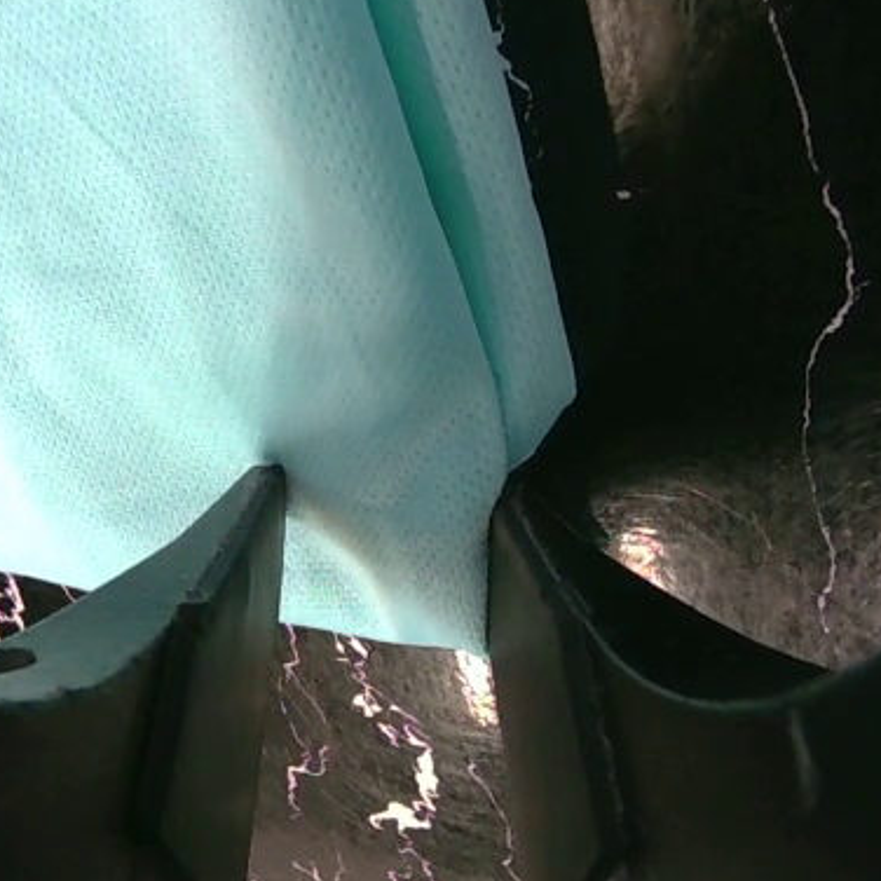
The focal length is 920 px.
Left or right of the claw is the turquoise cloth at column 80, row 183?
Answer: left
